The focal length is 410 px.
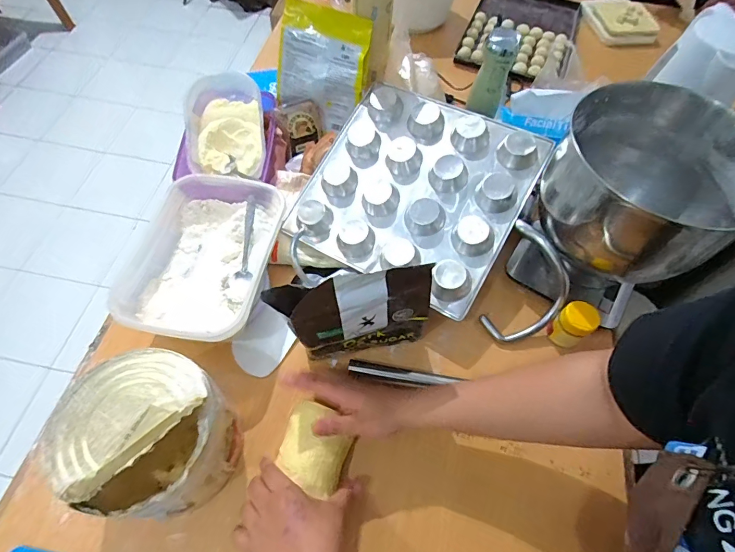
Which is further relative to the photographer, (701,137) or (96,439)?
(701,137)

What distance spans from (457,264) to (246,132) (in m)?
0.420

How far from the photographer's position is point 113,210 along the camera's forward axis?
1.499 m

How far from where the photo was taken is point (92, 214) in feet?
4.871

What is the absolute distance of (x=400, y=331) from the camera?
20.84 inches

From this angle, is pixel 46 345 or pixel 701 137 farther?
pixel 46 345

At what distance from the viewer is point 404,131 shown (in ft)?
2.111

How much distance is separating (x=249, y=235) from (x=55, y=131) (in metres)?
1.603

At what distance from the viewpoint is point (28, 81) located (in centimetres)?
174.3

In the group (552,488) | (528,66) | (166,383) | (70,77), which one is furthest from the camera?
(70,77)

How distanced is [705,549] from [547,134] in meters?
0.608

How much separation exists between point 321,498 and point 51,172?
1.686 meters

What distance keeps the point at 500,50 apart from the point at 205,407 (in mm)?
602

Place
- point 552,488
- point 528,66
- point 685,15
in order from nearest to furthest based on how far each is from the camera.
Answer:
point 552,488, point 528,66, point 685,15

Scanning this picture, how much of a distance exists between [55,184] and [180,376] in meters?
1.521

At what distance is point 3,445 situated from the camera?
111.5 centimetres

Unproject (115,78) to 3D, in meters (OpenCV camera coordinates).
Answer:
(-1.198, -0.938, 1.937)

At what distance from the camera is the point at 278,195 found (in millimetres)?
595

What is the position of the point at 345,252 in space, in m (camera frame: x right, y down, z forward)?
(-0.032, -0.034, 0.592)

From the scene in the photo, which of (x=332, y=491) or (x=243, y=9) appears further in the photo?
(x=243, y=9)

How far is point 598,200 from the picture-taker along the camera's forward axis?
553 millimetres

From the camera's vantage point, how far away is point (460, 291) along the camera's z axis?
0.547 metres

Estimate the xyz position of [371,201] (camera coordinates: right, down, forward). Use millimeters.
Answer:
(6, -107, 597)
